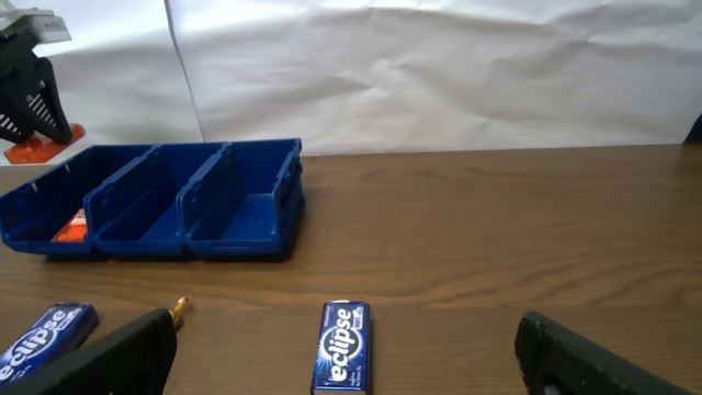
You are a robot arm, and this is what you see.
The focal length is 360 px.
The distance from the camera to the spot at pixel (485, 333) comes out to 29.3 centimetres.
Measured from the camera, the spot at pixel (472, 113) sits behind the spot at pixel (434, 240) by 16.0 centimetres.
The camera is separated from the spot at pixel (112, 340) by 7.4 centimetres.
The spot at pixel (636, 212) lies at roughly 42.6 centimetres from the camera.
Of the spot at pixel (314, 342) and the spot at pixel (368, 241), the camera is farther from the spot at pixel (368, 241).
